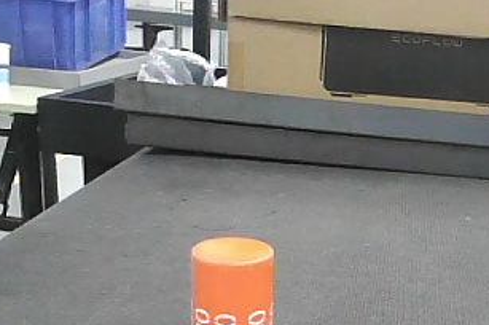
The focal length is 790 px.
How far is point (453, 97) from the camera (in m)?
0.93
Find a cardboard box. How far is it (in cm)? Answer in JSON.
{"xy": [437, 18], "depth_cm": 89.3}
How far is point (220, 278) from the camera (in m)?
0.42
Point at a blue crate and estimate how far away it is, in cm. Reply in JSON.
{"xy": [23, 15], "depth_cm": 145.7}
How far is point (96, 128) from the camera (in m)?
1.32
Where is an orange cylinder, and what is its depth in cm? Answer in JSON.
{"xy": [234, 317], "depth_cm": 42.6}
